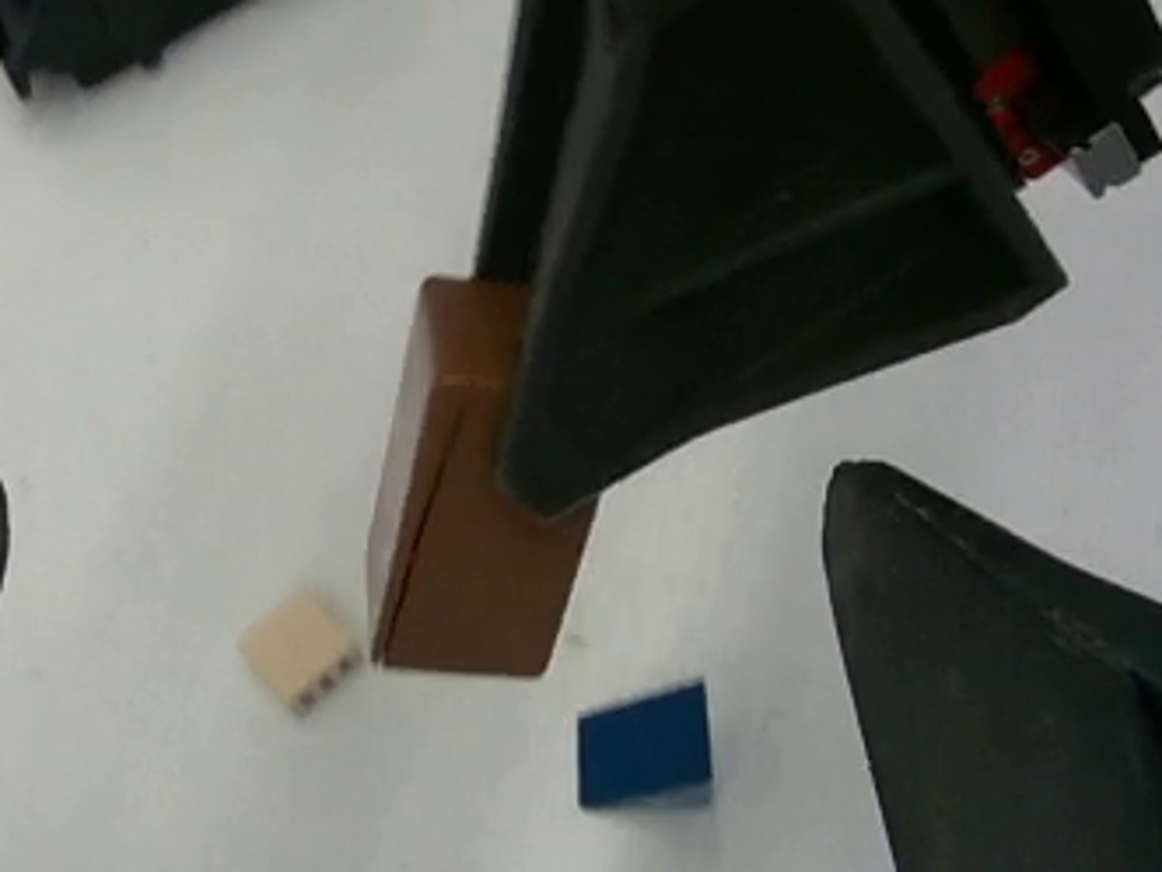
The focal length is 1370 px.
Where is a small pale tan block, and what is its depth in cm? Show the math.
Pixel: (299, 649)
Endpoints: (260, 681), (340, 624)
Span in the image = sqrt((340 - 260)^2 + (681 - 624)^2) = 98 px
True span: about 3.3 cm
Distance = focal length * true span / span in the image = 1370 * 3.3 / 98 = 46.1 cm
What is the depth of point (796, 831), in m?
0.414
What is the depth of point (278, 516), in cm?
49.8
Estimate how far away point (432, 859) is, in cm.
42.7
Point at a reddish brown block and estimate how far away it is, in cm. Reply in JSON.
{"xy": [470, 579], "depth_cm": 23.6}
